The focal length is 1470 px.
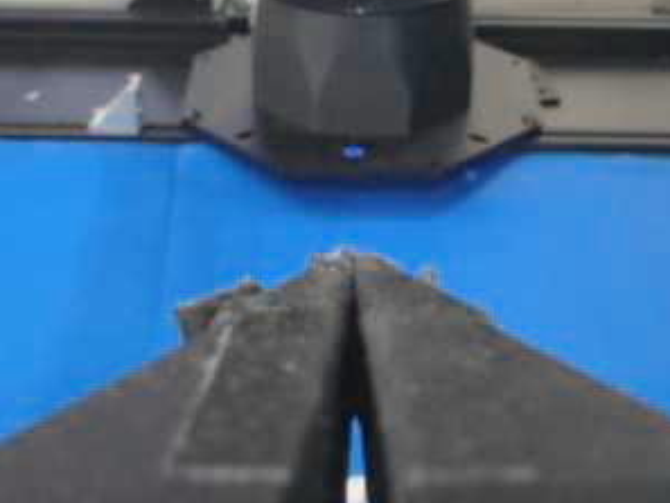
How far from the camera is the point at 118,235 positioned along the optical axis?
70.7cm

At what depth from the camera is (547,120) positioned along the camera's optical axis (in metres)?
0.825

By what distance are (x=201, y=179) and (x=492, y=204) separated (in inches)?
5.89

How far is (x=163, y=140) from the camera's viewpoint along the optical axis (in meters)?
0.791

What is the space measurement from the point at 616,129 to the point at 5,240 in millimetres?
345

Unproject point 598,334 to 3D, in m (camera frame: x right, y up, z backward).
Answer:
(0.116, -0.037, -0.646)

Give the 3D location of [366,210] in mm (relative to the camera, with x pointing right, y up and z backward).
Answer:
(16, 20, -733)

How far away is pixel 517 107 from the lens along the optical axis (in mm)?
810

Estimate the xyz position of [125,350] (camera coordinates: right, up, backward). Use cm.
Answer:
(-9.0, -4.2, -62.8)

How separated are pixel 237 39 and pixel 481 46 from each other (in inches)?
5.78

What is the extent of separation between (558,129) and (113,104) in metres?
0.247

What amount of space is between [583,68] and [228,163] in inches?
9.98

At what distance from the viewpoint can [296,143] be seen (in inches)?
30.00

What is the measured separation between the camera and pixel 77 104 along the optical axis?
82.8 centimetres

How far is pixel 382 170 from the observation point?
74.1cm

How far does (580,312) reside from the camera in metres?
0.661

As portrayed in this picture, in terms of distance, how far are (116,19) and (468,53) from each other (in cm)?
23.9

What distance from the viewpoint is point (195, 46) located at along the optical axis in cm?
90.5
